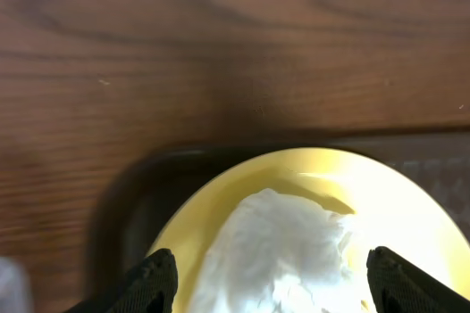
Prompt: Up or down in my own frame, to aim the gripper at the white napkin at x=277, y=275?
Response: down

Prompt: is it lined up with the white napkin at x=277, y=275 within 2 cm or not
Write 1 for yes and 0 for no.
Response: 0

